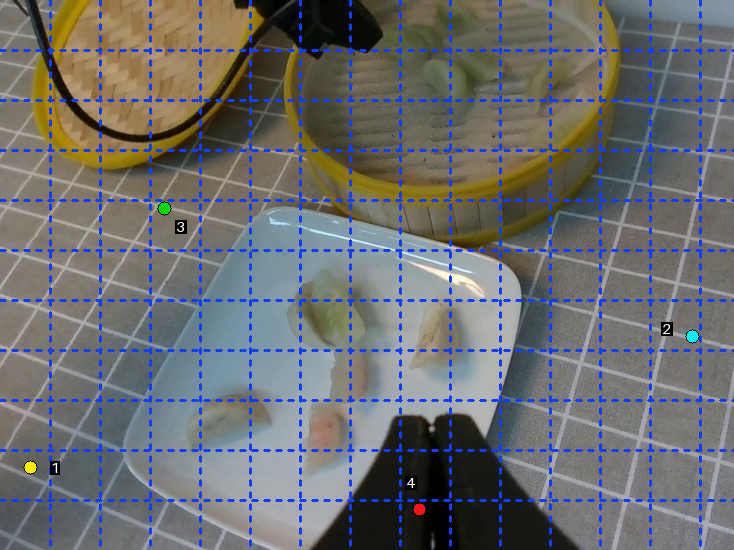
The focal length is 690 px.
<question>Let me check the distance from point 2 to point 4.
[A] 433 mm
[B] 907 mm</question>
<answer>[A]</answer>
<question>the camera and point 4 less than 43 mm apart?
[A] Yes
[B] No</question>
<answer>[B]</answer>
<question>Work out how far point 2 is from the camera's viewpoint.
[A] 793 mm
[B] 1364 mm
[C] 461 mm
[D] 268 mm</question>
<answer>[C]</answer>
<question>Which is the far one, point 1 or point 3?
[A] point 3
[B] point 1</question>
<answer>[A]</answer>
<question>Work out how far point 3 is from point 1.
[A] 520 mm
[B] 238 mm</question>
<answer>[B]</answer>
